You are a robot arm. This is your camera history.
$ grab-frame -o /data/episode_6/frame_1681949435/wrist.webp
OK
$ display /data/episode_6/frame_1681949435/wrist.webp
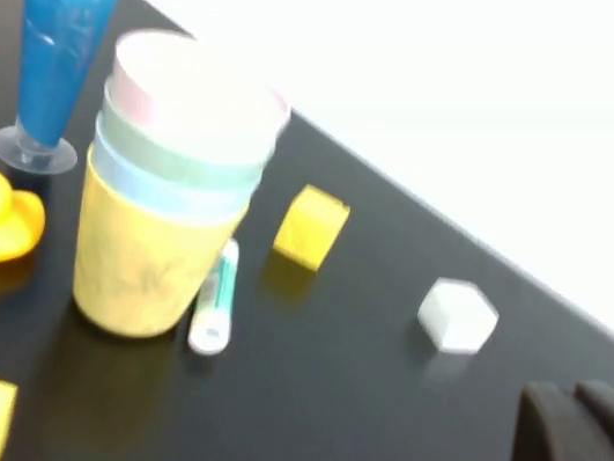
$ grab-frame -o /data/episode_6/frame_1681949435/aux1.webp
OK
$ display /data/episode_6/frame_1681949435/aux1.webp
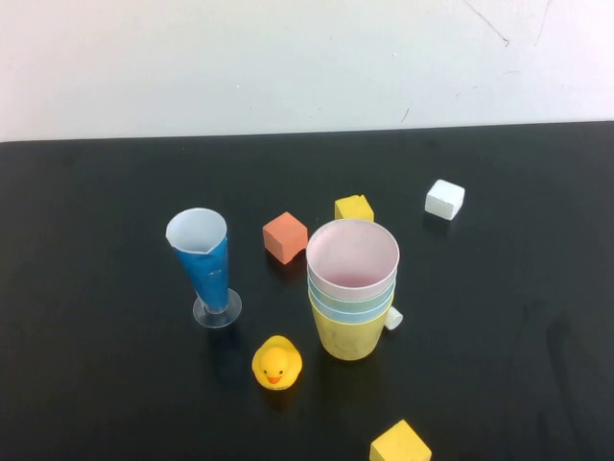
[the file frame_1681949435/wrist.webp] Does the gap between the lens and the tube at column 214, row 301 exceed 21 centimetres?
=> yes
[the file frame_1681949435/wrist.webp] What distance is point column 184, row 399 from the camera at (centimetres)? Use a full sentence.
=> Looking through the camera, point column 184, row 399 is about 31 centimetres away.
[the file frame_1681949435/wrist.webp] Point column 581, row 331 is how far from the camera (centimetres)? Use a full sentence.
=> The distance between the lens and point column 581, row 331 is 49 centimetres.
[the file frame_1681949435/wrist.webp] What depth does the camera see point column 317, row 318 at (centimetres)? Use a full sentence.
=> Relative to the camera, point column 317, row 318 sits at a depth of 38 centimetres.
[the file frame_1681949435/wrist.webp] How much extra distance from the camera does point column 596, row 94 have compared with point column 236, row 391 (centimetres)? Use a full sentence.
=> From the camera, point column 596, row 94 is more distant than point column 236, row 391 by 18 centimetres.
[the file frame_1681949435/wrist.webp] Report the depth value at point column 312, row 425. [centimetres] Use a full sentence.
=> Point column 312, row 425 is at a depth of 32 centimetres.
